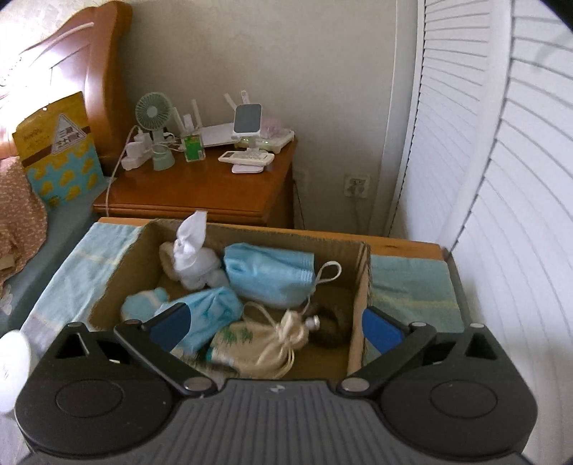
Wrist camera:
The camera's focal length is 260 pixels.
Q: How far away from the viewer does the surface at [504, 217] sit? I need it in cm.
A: About 19.8 cm.
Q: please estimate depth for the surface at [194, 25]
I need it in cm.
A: The depth is 56.6 cm.
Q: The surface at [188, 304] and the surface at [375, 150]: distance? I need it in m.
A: About 0.760 m, straight-line.
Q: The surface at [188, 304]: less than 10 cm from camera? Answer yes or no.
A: no
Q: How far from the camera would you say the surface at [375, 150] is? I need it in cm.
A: It's roughly 76.5 cm from the lens.
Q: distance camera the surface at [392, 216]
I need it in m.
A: It's about 0.828 m away.
